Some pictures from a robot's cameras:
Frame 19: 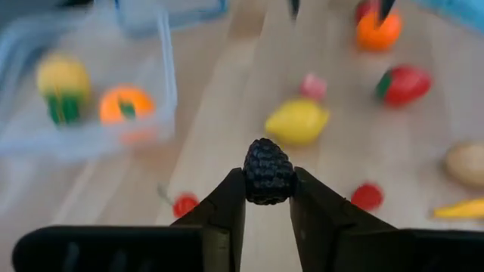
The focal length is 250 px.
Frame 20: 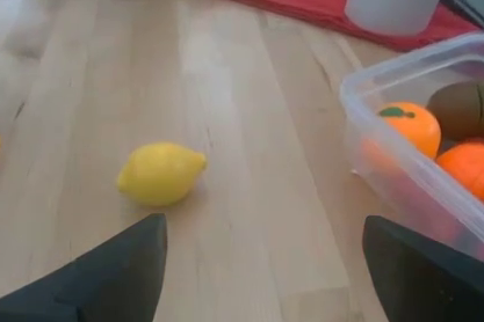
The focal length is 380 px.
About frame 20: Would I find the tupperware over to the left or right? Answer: Right.
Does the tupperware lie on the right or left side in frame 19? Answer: Left.
